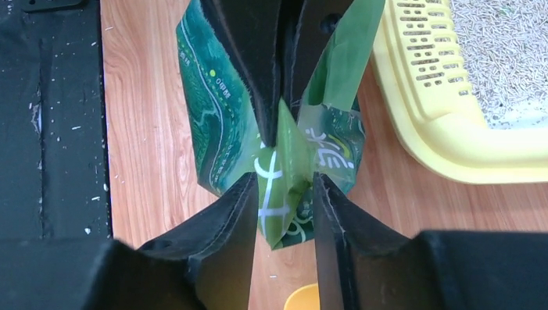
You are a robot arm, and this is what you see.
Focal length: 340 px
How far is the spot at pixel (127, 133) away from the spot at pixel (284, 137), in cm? 26.2
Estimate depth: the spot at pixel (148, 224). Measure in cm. 33.4
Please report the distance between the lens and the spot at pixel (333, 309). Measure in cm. 8.5
